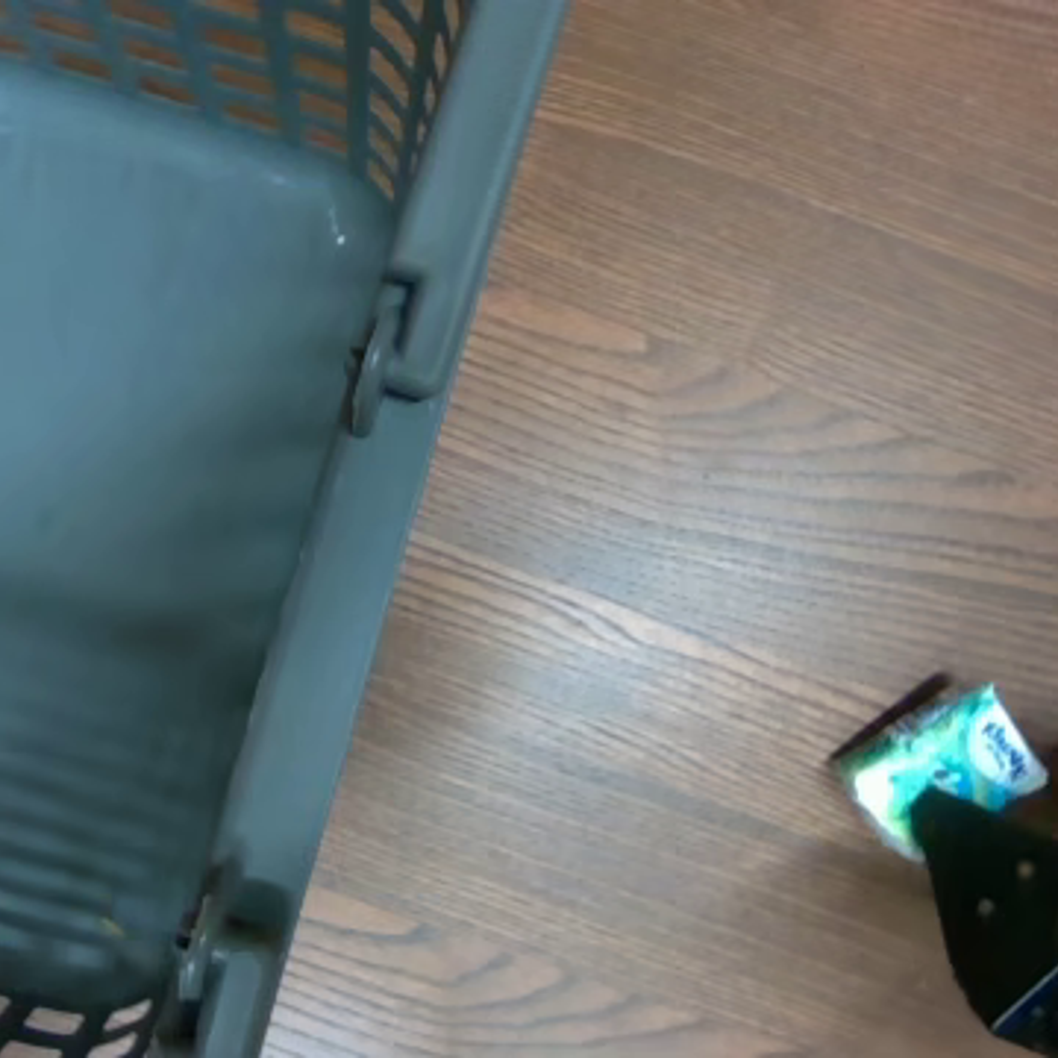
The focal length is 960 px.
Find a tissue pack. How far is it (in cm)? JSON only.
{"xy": [944, 756], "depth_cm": 41.0}
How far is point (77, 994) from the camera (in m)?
0.39
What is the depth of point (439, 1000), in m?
0.42
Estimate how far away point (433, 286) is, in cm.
15.8
